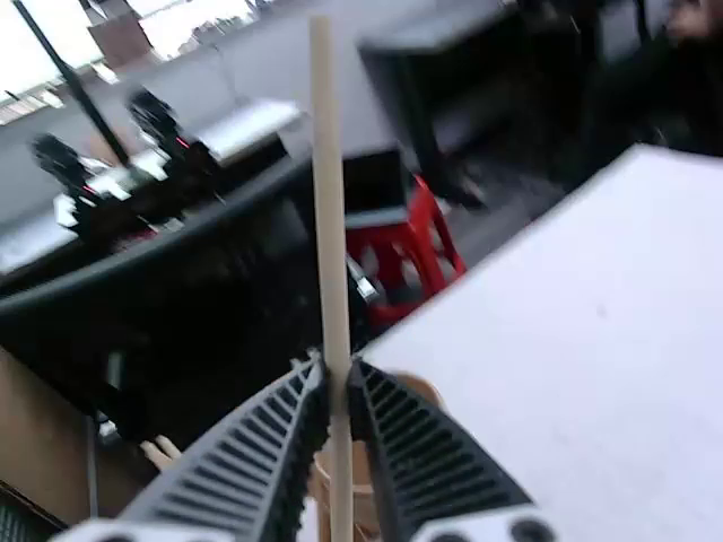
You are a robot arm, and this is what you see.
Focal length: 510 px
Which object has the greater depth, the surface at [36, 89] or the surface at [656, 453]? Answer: surface at [36, 89]
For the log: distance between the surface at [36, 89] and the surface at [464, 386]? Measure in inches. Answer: 82.0
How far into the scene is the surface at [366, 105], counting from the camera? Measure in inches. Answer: 98.8
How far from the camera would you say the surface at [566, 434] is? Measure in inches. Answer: 16.0
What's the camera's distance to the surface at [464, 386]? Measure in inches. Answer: 19.2
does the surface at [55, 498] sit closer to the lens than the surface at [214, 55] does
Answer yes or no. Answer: yes
